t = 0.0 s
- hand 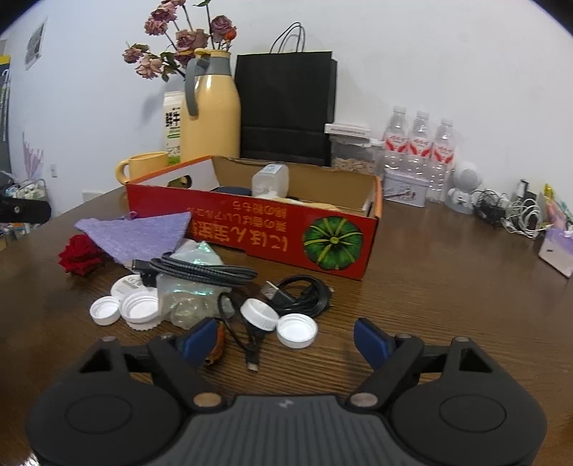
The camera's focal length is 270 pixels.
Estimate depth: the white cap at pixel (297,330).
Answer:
around 192 mm
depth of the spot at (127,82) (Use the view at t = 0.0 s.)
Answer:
around 730 mm
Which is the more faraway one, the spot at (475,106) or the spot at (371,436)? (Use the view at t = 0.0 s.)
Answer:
the spot at (475,106)
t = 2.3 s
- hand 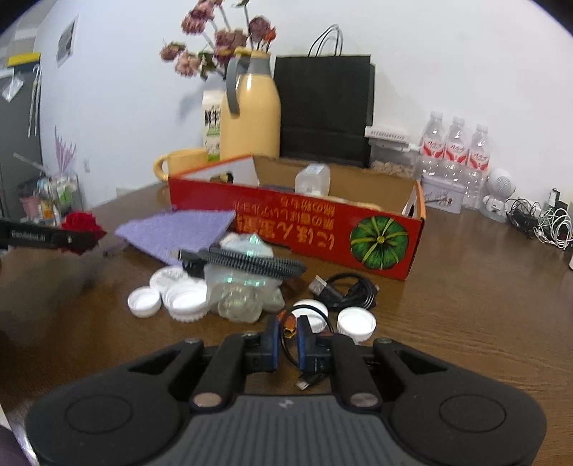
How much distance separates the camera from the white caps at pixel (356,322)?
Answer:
around 192 mm
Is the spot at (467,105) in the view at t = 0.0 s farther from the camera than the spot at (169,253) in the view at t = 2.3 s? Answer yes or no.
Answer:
yes
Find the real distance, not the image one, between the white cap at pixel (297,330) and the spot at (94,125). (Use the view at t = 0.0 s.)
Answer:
around 1293 mm
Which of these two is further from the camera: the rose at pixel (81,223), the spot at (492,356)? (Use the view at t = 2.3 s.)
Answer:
the rose at pixel (81,223)
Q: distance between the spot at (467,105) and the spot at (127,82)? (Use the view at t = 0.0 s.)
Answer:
around 1154 mm
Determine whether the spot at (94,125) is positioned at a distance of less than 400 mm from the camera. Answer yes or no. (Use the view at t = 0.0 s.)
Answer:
no
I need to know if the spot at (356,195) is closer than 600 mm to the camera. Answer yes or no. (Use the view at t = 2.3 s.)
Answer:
yes
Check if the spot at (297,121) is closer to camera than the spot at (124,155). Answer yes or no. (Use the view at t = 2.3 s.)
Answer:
yes
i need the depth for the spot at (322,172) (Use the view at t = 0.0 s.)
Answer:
around 443 mm
